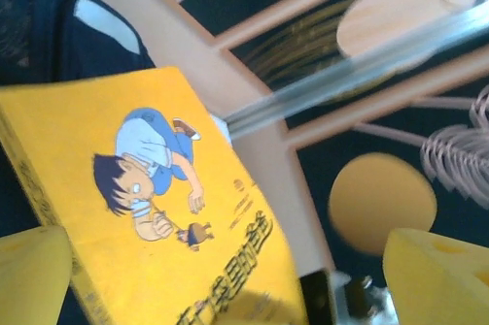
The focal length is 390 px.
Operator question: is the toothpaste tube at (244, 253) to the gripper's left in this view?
This image doesn't seem to have a toothpaste tube in it.
